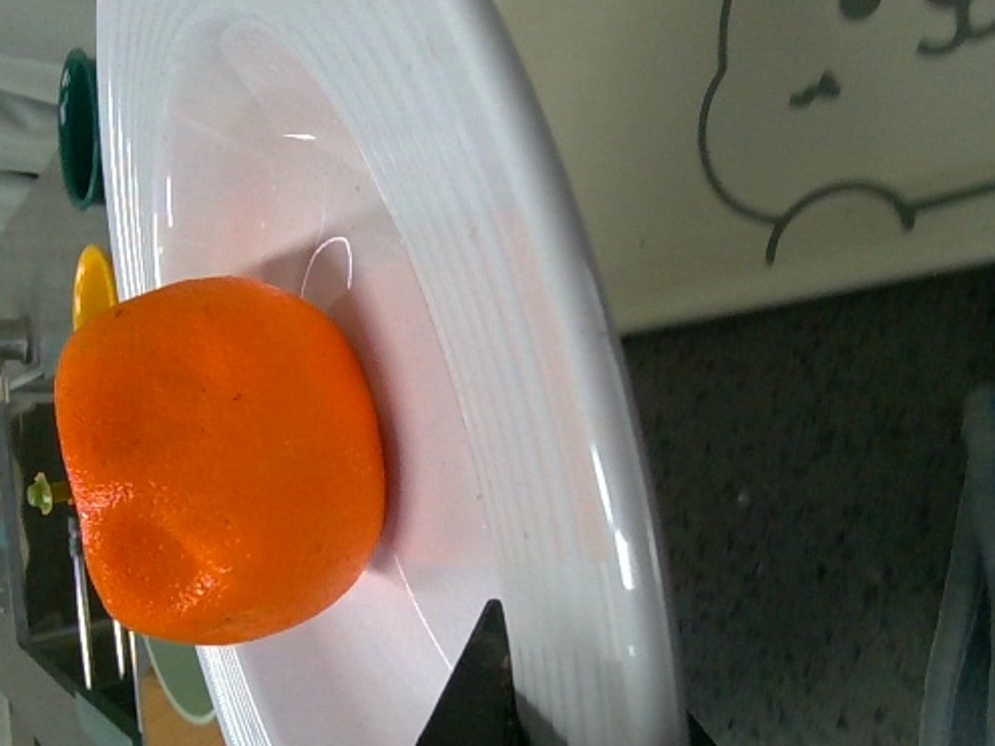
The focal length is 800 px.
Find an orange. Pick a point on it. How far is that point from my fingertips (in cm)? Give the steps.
Where the fingertips would meet: at (518, 622), depth ≈ 10.0 cm
Orange: at (218, 459), depth ≈ 13.9 cm
Forward = object depth - fingertip depth = 13.9 - 10.0 = 3.9 cm
Right of the fingertips ≈ -4.9 cm
Down from the fingertips ≈ -1.9 cm
Total distance = √(forward² + right² + down²) = √(3.9² + (-4.9)² + (-1.9)²) = 6.5 cm
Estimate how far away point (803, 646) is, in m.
0.188
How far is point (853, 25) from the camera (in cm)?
16.2
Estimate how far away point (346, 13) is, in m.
0.073
